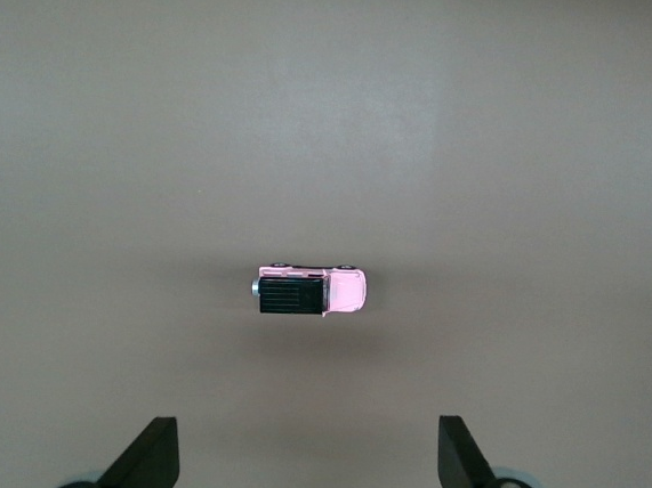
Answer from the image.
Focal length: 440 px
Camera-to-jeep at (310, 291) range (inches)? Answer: 19.4
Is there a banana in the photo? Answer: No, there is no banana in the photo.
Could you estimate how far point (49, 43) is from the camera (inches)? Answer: 20.0
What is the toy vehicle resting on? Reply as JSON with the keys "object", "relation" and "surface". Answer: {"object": "toy vehicle", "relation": "on", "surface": "plain grey surface"}
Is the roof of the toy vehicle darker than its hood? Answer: Yes, the roof is darker than the hood.
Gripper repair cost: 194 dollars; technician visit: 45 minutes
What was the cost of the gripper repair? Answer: The gripper repair cost 194 dollars.
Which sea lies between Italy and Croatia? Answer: The Adriatic Sea
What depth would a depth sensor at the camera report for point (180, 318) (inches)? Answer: 21.6
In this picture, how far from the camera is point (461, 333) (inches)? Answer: 21.5
